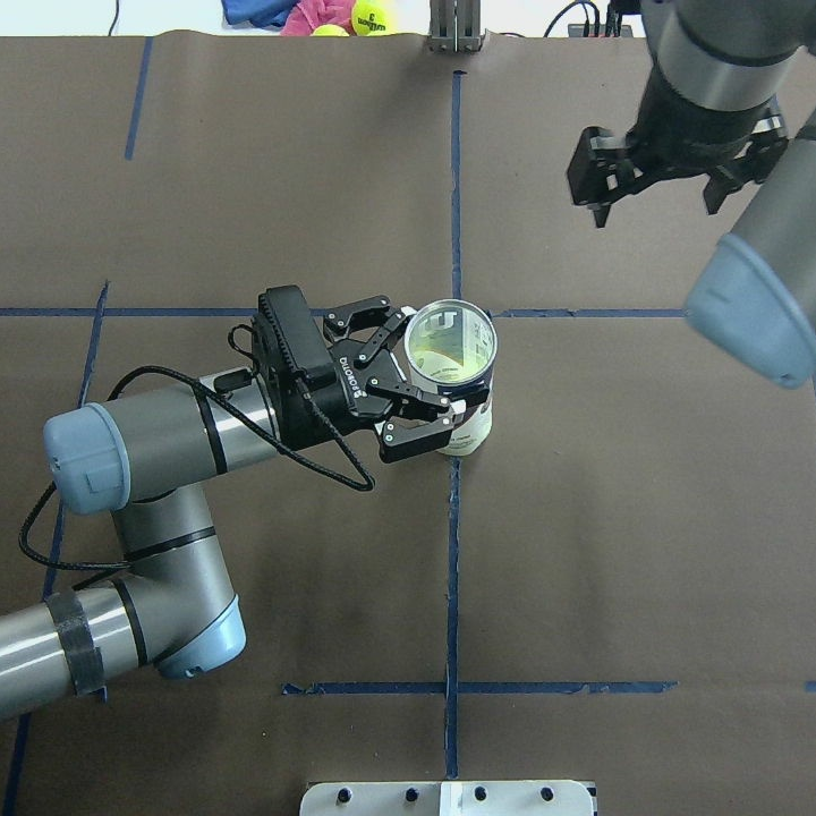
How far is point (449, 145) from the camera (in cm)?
97.9
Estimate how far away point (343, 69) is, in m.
1.02
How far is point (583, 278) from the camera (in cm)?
91.4
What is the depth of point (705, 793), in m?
0.73
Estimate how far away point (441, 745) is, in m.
0.74
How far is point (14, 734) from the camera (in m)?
0.74
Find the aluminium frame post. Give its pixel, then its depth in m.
(455, 25), 0.990 m
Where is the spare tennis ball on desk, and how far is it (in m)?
(368, 17), 1.122 m
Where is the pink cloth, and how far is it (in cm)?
(306, 16), 115.7 cm
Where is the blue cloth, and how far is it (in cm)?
(269, 14), 117.1 cm
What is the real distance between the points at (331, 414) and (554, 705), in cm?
36.3
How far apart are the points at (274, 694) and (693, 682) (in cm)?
40.0
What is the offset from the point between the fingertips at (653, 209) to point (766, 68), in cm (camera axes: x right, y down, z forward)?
1.4, -2.3, -21.0
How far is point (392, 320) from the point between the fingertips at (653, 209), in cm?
23.3
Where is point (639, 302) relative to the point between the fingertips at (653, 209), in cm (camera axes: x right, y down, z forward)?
4.4, 4.0, 26.3
